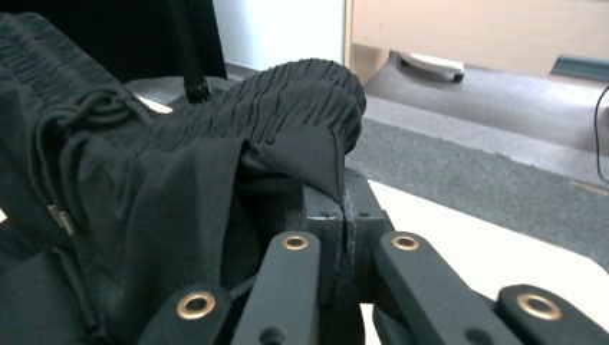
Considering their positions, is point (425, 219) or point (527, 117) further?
point (527, 117)

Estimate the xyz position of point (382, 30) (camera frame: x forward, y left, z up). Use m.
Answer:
(1.309, -0.332, 0.594)

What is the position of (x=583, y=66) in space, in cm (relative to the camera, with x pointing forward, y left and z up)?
(102.0, -91.9, 34.6)

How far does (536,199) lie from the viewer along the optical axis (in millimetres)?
1108

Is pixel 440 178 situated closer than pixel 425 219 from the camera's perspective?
No

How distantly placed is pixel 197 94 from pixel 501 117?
59.52 inches

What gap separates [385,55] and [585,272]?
173.7cm

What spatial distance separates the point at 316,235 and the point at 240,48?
189.6 centimetres

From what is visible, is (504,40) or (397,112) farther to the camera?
(397,112)

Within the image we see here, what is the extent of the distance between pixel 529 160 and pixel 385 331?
58.04 inches

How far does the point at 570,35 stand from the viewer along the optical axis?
0.986 m

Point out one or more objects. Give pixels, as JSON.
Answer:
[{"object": "drawstring", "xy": [65, 216]}, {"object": "waistband", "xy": [302, 94]}]

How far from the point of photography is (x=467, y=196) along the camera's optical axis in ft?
3.723

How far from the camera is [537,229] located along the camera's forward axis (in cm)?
102.1

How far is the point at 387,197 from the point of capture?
38.9cm

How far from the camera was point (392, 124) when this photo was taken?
1469 mm

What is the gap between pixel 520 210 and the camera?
3.533 feet

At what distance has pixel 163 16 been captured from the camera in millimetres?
1398
